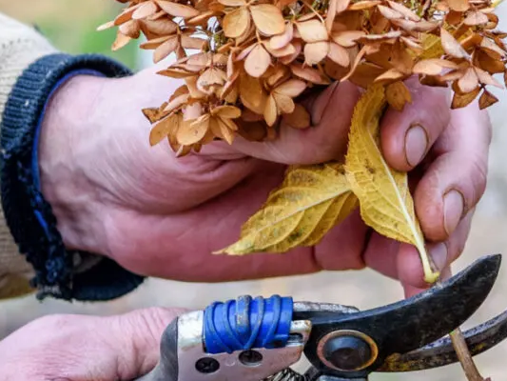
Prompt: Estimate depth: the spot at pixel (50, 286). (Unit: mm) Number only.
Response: 784

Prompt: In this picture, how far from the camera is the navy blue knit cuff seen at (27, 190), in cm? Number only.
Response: 76.6

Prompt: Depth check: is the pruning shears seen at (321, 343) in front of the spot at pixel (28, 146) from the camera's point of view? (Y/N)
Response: Y

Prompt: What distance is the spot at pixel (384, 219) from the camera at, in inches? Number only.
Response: 23.9

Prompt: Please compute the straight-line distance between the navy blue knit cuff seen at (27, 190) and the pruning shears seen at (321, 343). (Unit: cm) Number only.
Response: 21.4

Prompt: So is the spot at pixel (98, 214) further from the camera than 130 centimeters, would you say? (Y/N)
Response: N

